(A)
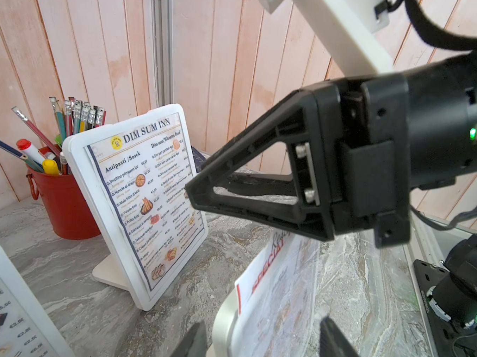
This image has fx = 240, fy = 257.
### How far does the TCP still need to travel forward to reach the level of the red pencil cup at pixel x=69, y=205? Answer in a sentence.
The forward offset of the red pencil cup at pixel x=69, y=205 from the gripper's fingertips along the approach axis is 9 in.

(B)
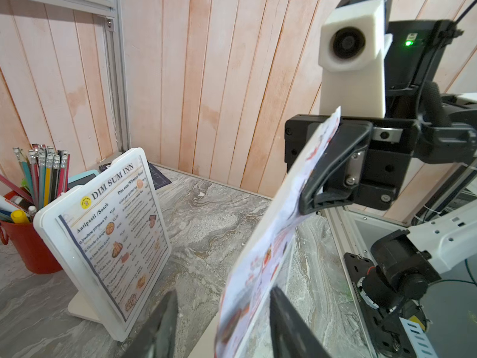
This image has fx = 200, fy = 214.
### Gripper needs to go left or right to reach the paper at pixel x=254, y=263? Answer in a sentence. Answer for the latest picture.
Measured against the claw, the paper at pixel x=254, y=263 lies right.

